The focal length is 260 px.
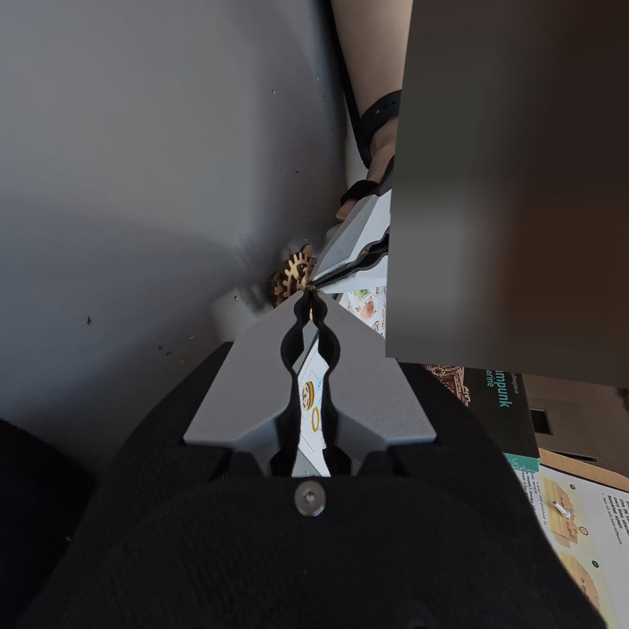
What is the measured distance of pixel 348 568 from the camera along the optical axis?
4.2cm

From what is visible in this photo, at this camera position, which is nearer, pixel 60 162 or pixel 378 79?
pixel 60 162

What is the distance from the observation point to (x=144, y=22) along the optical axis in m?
0.105

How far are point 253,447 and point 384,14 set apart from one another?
0.347 metres

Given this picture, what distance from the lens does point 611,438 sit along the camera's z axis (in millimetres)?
3586

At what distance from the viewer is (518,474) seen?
15.24 inches

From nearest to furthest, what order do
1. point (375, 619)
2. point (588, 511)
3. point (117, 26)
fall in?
point (375, 619)
point (117, 26)
point (588, 511)

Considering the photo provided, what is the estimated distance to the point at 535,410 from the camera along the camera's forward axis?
4.137m

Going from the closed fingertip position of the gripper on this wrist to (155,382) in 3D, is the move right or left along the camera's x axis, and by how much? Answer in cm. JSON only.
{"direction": "left", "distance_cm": 6.1}

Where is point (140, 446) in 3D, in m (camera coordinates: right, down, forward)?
(-0.042, 0.032, 0.063)

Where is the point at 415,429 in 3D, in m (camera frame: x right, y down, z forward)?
(0.025, 0.029, 0.066)

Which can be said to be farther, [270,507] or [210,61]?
[210,61]

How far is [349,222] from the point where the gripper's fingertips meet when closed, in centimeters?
4.9

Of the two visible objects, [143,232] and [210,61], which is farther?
[210,61]

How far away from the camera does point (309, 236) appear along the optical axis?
0.214 metres

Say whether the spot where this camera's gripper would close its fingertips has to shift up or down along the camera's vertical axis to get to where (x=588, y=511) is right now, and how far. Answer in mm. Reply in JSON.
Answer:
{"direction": "down", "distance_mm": 282}

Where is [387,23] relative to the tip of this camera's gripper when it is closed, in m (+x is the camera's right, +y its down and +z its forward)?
(0.066, -0.243, 0.080)

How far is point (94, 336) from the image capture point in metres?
0.087

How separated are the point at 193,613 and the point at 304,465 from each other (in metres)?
0.172

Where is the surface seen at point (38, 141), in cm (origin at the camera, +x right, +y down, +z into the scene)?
(-8.0, -5.1, 7.7)

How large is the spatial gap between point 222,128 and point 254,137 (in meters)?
0.027

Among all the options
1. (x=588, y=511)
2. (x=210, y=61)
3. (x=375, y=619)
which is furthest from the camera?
(x=588, y=511)

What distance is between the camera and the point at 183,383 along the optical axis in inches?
3.13

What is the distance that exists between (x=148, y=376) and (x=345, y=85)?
1.138ft

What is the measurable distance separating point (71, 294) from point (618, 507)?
0.629m

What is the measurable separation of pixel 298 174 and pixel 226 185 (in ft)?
0.269

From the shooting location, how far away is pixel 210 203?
5.11 inches
